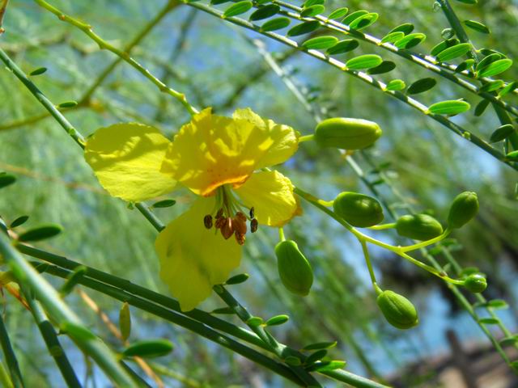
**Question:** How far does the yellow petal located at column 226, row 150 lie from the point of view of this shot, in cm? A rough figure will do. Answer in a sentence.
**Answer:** In this image, the depth of the yellow petal located at column 226, row 150 is roughly 14 centimeters.

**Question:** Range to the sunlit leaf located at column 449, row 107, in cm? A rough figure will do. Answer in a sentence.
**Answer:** Relative to the camera, the sunlit leaf located at column 449, row 107 sits at a depth of 13 centimeters.

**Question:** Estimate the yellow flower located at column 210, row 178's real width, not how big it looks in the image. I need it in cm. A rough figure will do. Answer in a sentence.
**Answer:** The yellow flower located at column 210, row 178 has a width of 3 centimeters.

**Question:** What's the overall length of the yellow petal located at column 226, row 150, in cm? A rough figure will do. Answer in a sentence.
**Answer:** A ruler laid along the yellow petal located at column 226, row 150 would read about 2 centimeters.

